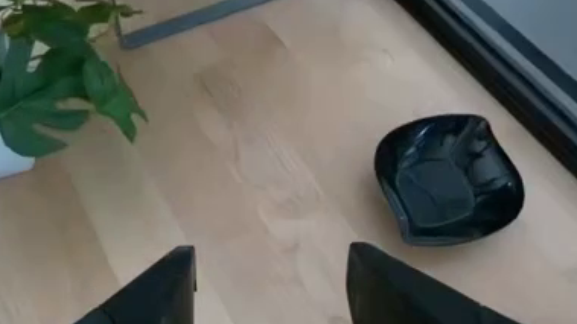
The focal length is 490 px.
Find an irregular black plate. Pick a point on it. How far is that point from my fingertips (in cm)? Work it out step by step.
Where the fingertips would meet: at (267, 263), depth ≈ 10.9 cm
Irregular black plate: at (449, 178), depth ≈ 30.3 cm
Ahead = object depth − fingertip depth = 30.3 − 10.9 = 19.4 cm
Right of the fingertips ≈ 13.2 cm
Down from the fingertips ≈ -1.9 cm
Straight-line distance = √(ahead² + right² + down²) = √(19.4² + 13.2² + (-1.9)²) = 23.5 cm
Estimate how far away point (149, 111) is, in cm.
34.6
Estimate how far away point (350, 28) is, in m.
0.394
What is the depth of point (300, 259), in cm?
29.4
